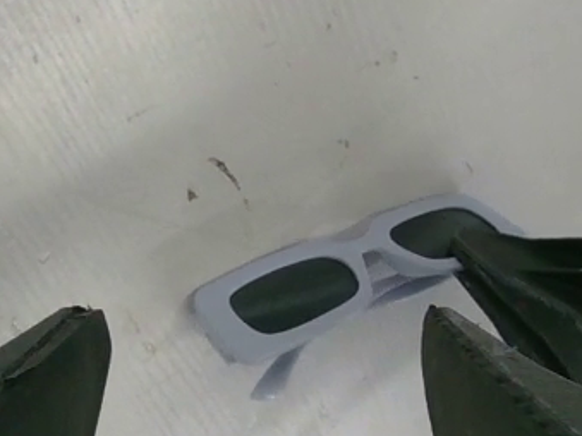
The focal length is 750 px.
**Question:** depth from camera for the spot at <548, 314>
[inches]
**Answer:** 10.0

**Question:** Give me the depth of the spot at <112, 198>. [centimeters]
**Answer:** 26.3

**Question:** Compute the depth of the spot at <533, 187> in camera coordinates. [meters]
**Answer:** 0.380

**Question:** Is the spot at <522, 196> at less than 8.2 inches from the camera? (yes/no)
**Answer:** No.

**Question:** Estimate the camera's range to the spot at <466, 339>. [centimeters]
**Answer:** 12.1

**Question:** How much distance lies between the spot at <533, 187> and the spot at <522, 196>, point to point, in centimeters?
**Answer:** 0.8

